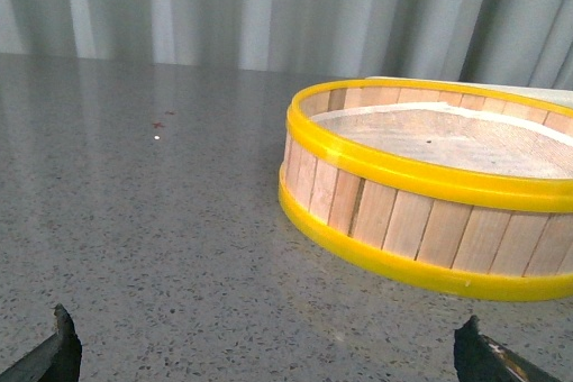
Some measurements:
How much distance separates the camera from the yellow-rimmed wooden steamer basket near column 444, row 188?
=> 21.2 cm
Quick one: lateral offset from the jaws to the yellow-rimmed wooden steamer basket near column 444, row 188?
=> right: 9.6 cm
